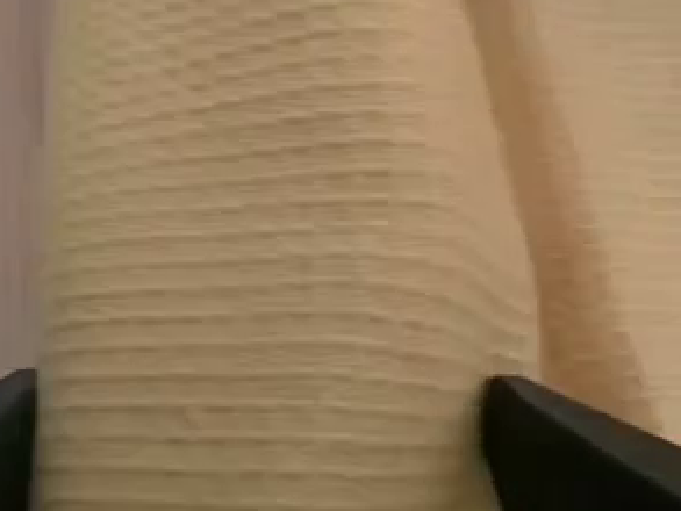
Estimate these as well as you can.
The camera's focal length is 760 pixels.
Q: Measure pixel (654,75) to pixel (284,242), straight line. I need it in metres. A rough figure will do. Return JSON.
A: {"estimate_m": 0.09}
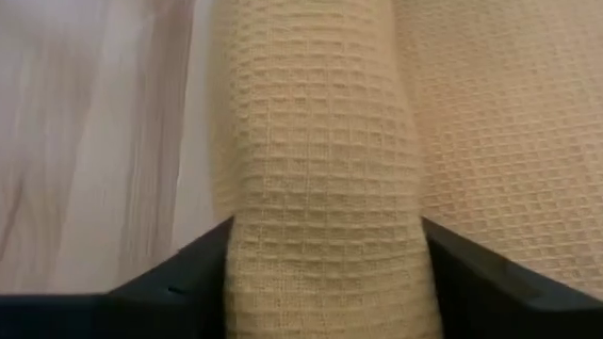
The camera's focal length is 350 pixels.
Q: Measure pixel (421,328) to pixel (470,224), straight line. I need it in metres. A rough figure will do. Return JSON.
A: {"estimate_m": 0.04}
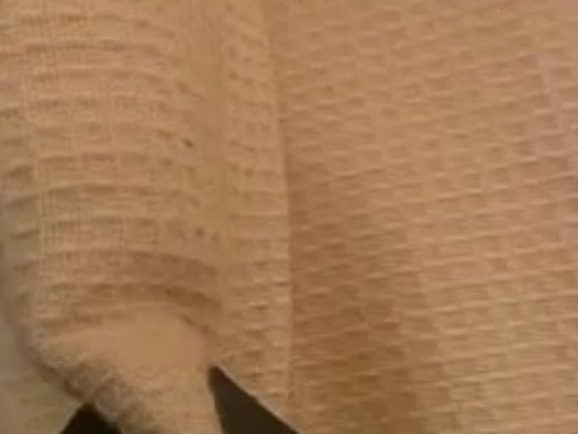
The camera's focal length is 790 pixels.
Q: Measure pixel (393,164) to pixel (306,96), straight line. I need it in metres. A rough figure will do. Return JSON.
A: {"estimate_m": 0.02}
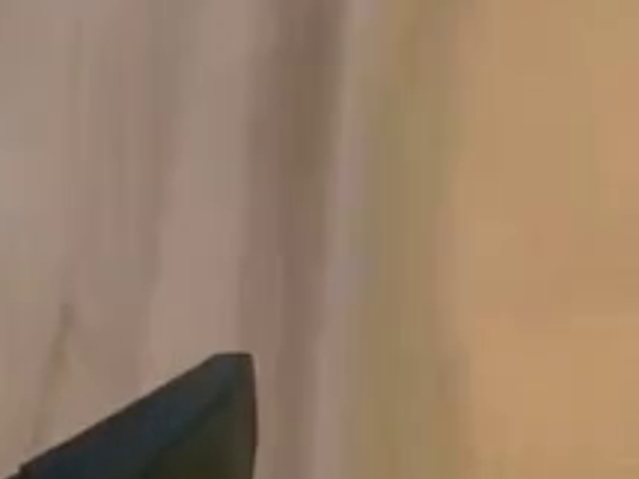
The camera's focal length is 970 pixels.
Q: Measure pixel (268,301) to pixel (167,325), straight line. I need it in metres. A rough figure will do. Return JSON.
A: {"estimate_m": 0.03}
